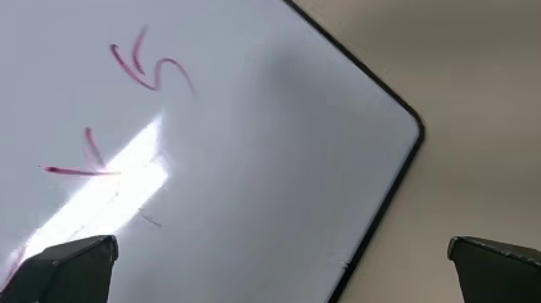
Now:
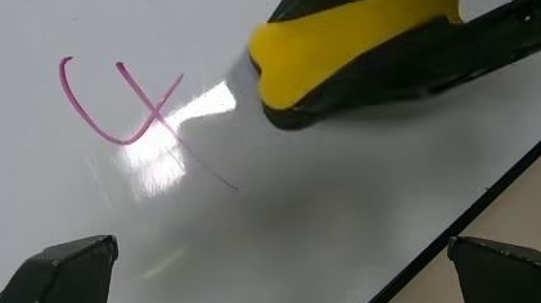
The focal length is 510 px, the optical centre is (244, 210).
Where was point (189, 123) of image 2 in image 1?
hidden
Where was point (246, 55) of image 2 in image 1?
hidden
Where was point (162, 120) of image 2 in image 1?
hidden
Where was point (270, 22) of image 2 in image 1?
moved
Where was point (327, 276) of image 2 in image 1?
out of view
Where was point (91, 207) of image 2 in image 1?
out of view
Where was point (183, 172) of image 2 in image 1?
out of view
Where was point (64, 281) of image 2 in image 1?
on the gripper
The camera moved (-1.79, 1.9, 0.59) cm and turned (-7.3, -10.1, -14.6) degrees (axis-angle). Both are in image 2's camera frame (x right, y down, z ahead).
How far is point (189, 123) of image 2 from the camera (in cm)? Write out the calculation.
Same point in image 1: hidden, so can't triangulate
Depth by eye ≈ 16.4 cm
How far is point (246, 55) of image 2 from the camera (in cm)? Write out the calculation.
Same point in image 1: hidden, so can't triangulate
Depth by eye ≈ 17.5 cm
